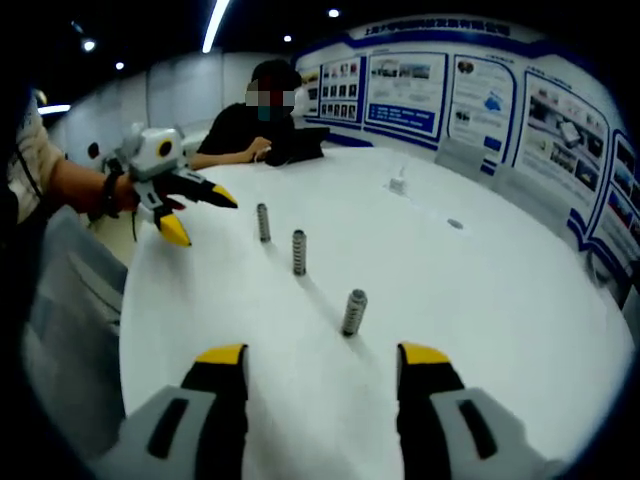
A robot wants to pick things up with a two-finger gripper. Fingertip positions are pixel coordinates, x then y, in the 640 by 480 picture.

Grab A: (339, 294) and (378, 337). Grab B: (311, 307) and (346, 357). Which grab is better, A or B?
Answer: A

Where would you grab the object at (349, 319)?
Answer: [[338, 305], [369, 328]]

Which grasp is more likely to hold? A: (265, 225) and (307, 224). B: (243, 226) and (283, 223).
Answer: B

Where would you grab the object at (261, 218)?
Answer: [[243, 225], [283, 224]]

